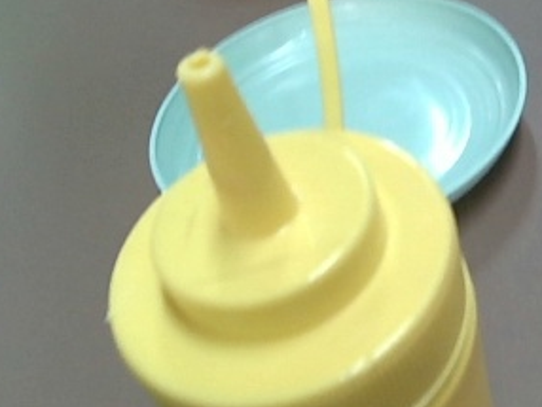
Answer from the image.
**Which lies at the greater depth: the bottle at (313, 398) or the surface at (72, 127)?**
the surface at (72, 127)

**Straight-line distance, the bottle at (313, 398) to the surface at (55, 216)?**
34.0 cm

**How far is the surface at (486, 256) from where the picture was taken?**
31.6 cm

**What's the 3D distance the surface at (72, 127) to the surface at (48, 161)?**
3.0 cm

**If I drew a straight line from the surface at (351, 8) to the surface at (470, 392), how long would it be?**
35.6 cm

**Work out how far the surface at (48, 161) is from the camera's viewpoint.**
46.4 cm

